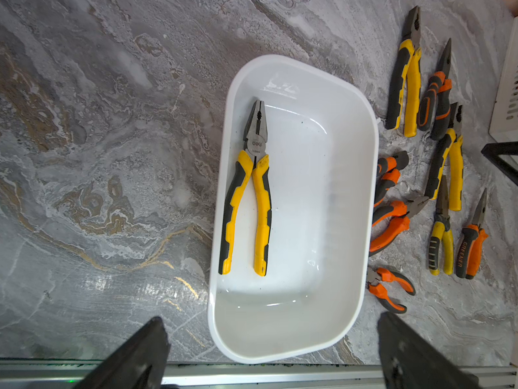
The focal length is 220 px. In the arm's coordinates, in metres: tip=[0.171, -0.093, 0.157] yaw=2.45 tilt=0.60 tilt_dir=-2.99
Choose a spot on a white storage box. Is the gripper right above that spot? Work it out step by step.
White storage box: pixel (367, 202)
Spot straight below the gripper: (213, 246)
Error right in the picture ≈ 0.146 m
Error up in the picture ≈ 0.042 m
Picture right, in the arm's axes = (cos(yaw), sin(yaw)) = (cos(2.45), sin(2.45)) = (-0.770, 0.638)
Picture up, in the arm's axes = (-sin(yaw), cos(yaw)) = (-0.638, -0.770)
Move = error right · picture right + error up · picture up = 0.146 · (-0.770, 0.638) + 0.042 · (-0.638, -0.770) = (-0.139, 0.061) m
Goal = tip + move = (0.171, -0.093) + (-0.139, 0.061) = (0.032, -0.032) m
Distance to move = √((-0.139)² + 0.061²) = 0.152 m
Lined up (within 0.02 m)? 0.152 ≥ 0.02, so no
